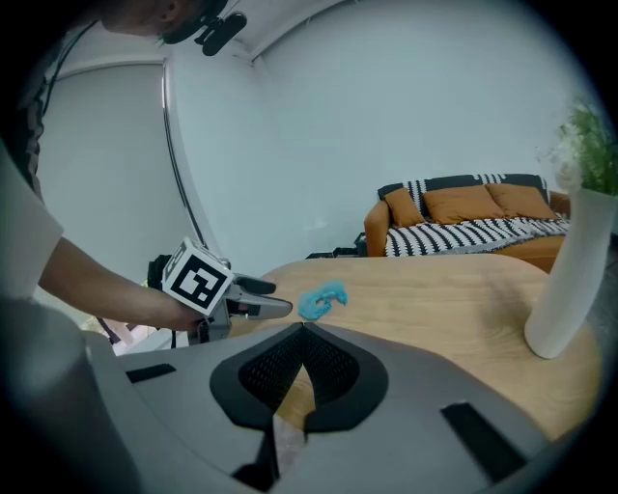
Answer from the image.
Compute the depth of point column 214, row 287 in camera coordinates. Reply in plain English.
Answer:
The camera sees point column 214, row 287 at a depth of 161 mm.
In this image, which is closer: point column 266, row 172 or point column 385, row 289? Reply in plain English.
Answer:
Of point column 385, row 289 and point column 266, row 172, the one nearer the lens is point column 385, row 289.
Which of point column 263, row 120 and point column 218, row 166 is at the greater distance from the camera? Reply in plain English.
Answer:
Out of point column 263, row 120 and point column 218, row 166, the one further from the camera is point column 263, row 120.
What's the depth to point column 371, row 163? Reply in plain English.
Answer:
Along the camera's viewing axis, point column 371, row 163 is 1050 mm out.
what is distance of point column 198, row 199 to the camera
Reply in plain English.
Answer:
In this image, the depth of point column 198, row 199 is roughly 778 mm.
